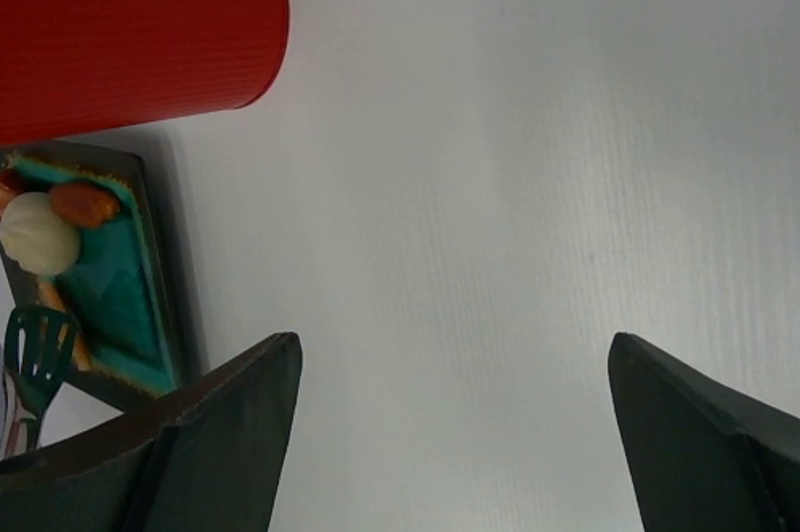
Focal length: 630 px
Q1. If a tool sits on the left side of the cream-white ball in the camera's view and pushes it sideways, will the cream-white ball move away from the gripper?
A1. no

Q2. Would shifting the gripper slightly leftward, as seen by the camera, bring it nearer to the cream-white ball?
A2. yes

